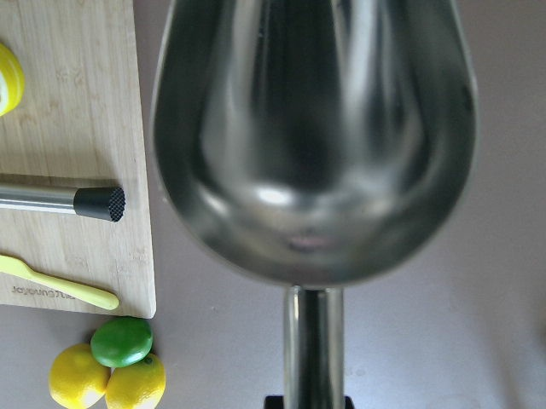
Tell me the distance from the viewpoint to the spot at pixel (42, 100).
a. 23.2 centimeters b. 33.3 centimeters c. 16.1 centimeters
b. 33.3 centimeters
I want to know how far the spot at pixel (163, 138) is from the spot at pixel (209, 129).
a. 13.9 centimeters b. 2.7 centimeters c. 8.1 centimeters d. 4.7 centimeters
b. 2.7 centimeters
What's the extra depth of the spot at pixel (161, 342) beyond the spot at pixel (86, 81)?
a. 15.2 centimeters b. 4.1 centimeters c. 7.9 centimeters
a. 15.2 centimeters
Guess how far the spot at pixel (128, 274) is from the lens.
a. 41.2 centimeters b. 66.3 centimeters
a. 41.2 centimeters
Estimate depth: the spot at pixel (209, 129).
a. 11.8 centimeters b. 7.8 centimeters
a. 11.8 centimeters
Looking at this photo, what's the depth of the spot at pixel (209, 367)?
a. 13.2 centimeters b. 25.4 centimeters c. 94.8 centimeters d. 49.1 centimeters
d. 49.1 centimeters
